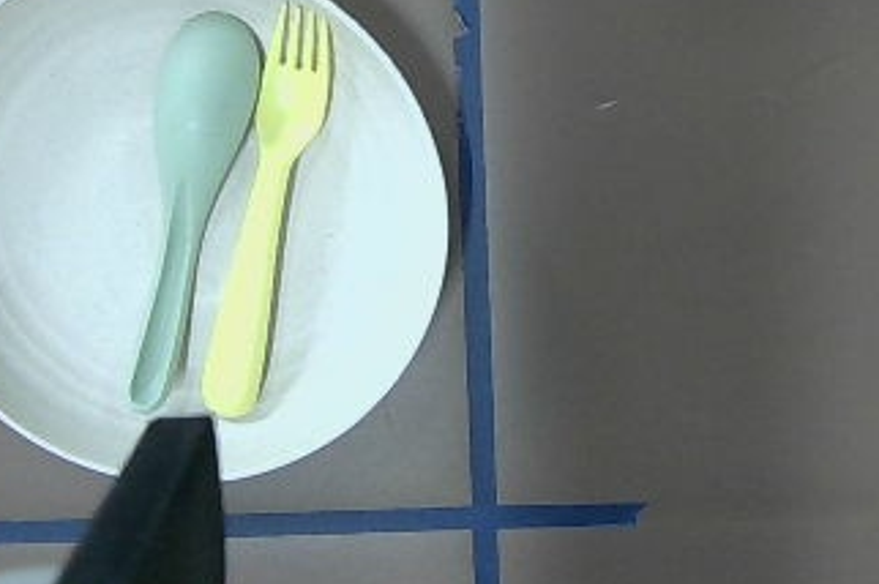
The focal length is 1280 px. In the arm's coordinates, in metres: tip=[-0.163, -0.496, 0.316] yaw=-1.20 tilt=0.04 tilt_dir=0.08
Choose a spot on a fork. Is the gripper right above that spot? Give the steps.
Fork: pixel (301, 55)
Where the gripper would land: (549, 97)
Gap right in the picture ~ -0.089 m
Gap up in the picture ~ 0.019 m
Picture right, in the arm's axes = (cos(yaw), sin(yaw)) = (cos(-1.20), sin(-1.20)) = (0.362, -0.932)
Picture up, in the arm's axes = (-sin(yaw), cos(yaw)) = (0.932, 0.362)
Move = gap right * picture right + gap up * picture up = -0.089 * (0.362, -0.932) + 0.019 * (0.932, 0.362) = (-0.015, 0.090) m
Goal = tip + move = (-0.163, -0.496) + (-0.015, 0.090) = (-0.178, -0.406) m
Distance to move = sqrt((-0.015)**2 + 0.090**2) = 0.091 m
Lined up (within 0.02 m)? 0.091 >= 0.02, so no
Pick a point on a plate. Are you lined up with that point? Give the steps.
Plate: pixel (28, 219)
Where the gripper would land: (549, 97)
Gap right in the picture ~ -0.197 m
Gap up in the picture ~ -0.043 m
Picture right, in the arm's axes = (cos(yaw), sin(yaw)) = (cos(-1.20), sin(-1.20)) = (0.362, -0.932)
Picture up, in the arm's axes = (-sin(yaw), cos(yaw)) = (0.932, 0.362)
Move = gap right * picture right + gap up * picture up = -0.197 * (0.362, -0.932) + (-0.043) * (0.932, 0.362) = (-0.111, 0.168) m
Goal = tip + move = (-0.163, -0.496) + (-0.111, 0.168) = (-0.274, -0.328) m
Distance to move = sqrt((-0.111)**2 + 0.168**2) = 0.201 m
Lined up (within 0.02 m)? 0.201 >= 0.02, so no
